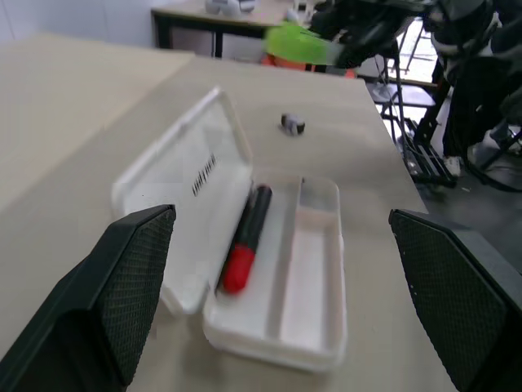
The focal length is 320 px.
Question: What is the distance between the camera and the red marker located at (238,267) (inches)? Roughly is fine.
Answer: 8

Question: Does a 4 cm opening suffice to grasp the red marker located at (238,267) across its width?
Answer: yes

